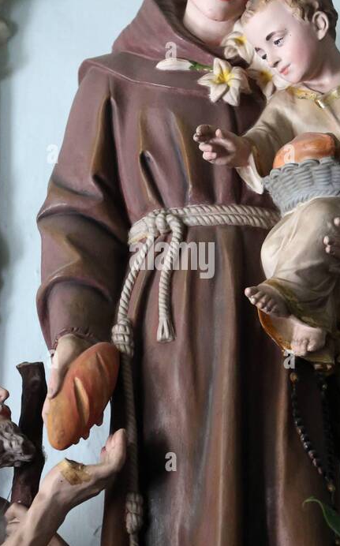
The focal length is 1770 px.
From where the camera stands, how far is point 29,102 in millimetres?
3466

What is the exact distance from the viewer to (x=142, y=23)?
2.93m

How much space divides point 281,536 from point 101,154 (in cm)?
69

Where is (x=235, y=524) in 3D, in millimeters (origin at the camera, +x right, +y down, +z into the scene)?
(93, 358, 2519)

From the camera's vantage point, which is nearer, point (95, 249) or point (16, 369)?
point (95, 249)

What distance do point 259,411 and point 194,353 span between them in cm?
13

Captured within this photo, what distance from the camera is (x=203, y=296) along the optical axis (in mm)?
2683

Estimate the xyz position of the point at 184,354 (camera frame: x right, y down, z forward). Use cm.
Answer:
(2, 12, 265)

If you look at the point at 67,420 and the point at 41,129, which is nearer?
the point at 67,420

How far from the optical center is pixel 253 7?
2661 mm

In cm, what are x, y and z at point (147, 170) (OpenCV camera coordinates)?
(-4, -16, 280)

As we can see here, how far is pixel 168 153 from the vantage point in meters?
2.79

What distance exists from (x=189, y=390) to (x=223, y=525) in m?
0.22

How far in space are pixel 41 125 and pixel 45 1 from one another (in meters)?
0.26

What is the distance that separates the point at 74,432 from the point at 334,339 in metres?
0.39

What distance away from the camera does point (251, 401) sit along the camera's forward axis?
8.64 feet

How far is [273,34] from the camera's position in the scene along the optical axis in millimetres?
2653

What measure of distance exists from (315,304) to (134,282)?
35 centimetres

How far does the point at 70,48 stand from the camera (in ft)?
11.5

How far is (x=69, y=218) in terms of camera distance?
2798 mm

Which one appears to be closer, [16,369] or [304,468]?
[304,468]
